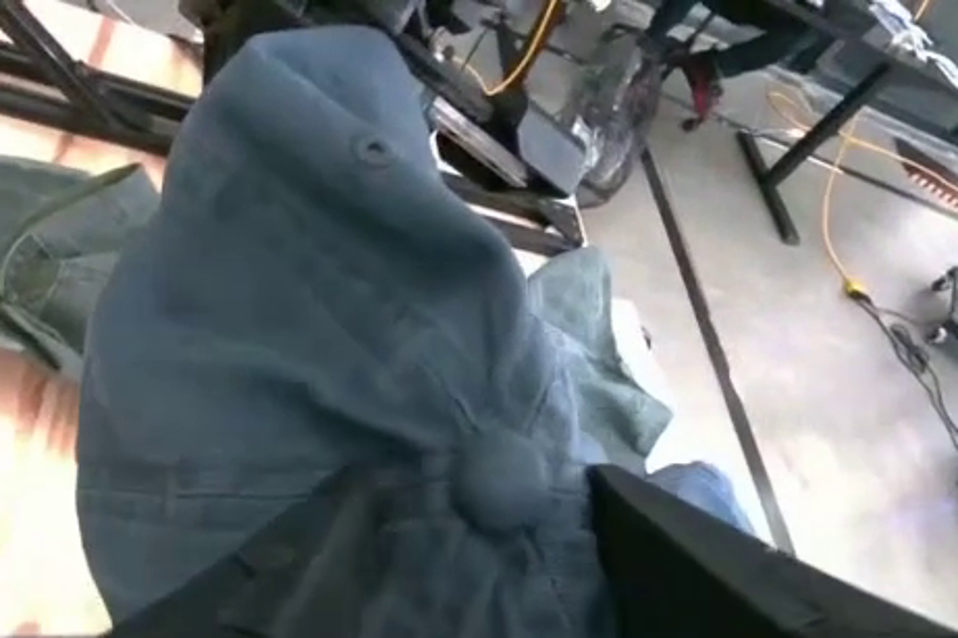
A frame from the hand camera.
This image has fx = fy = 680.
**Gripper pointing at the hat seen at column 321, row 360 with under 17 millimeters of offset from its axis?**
no

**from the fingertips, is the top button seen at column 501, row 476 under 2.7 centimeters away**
yes

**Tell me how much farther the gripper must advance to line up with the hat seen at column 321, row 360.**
0.9 centimeters

